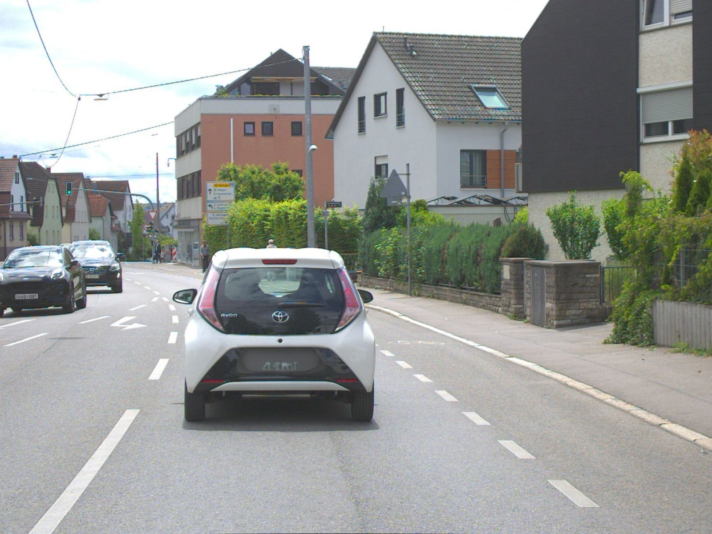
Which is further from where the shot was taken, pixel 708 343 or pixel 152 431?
pixel 708 343

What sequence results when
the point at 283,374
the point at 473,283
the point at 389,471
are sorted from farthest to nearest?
the point at 473,283
the point at 283,374
the point at 389,471

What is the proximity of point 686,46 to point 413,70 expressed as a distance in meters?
31.5

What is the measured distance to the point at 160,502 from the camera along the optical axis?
8.93 meters

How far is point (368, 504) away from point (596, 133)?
32538 millimetres

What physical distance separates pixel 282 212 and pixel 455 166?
28.5 ft

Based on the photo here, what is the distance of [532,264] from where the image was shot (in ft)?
97.2

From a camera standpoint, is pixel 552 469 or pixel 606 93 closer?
pixel 552 469

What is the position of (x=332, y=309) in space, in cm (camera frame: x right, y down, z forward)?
(-19, 34, 1215)

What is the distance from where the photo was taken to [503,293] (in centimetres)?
3262

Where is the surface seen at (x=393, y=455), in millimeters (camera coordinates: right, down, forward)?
(266, 1323, 10777)

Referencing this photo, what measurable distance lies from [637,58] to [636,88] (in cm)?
76

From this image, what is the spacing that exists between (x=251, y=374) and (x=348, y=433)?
91 centimetres

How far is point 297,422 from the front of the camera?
1273 centimetres

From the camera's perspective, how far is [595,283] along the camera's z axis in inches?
1041

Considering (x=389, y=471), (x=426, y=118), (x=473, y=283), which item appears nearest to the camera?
(x=389, y=471)

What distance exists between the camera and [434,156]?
65.7m

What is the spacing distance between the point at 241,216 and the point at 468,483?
69.5 meters

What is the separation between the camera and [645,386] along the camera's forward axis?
1577 centimetres

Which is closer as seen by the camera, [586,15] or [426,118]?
[586,15]

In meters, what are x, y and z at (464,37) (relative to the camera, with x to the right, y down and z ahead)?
(5.04, -10.57, 70.74)

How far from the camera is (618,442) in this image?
1187 cm

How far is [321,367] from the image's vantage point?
478 inches
